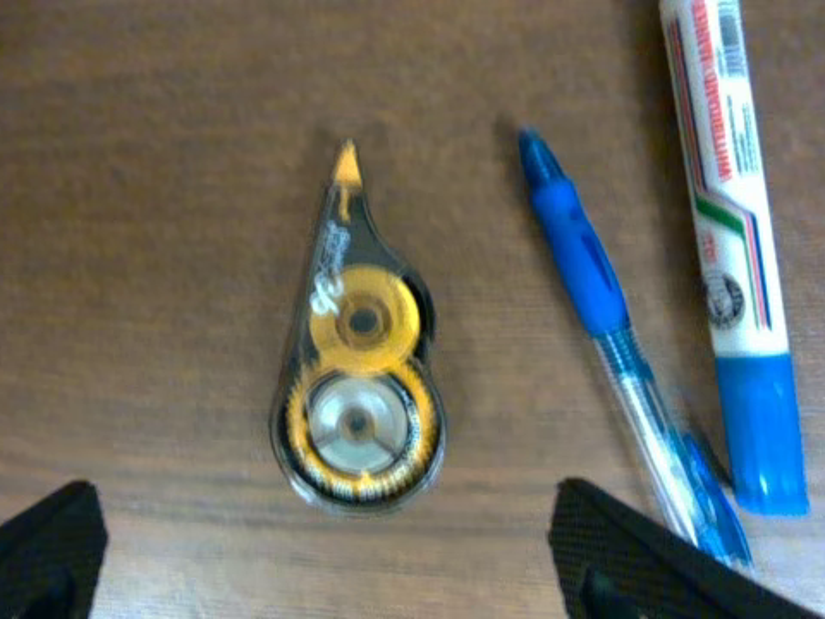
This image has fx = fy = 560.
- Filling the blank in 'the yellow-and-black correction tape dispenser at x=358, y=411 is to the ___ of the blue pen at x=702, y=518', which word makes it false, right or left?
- right
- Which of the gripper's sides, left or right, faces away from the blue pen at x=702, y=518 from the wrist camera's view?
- left
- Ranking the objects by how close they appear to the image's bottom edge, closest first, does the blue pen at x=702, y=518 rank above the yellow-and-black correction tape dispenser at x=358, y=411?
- yes
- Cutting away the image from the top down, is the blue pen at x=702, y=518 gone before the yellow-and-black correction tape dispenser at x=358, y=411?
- no
